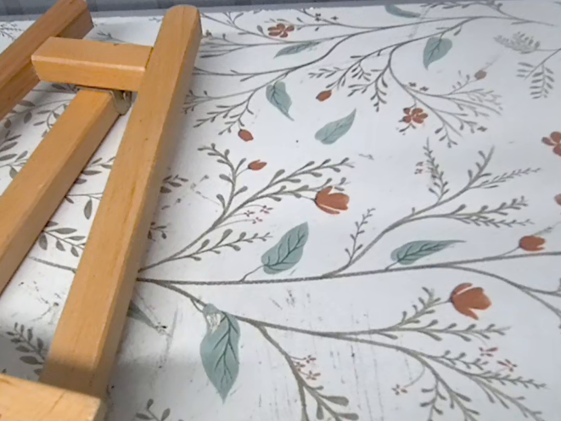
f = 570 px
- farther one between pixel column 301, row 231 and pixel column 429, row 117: pixel column 429, row 117
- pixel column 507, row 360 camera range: 0.20 m
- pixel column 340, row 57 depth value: 0.35 m
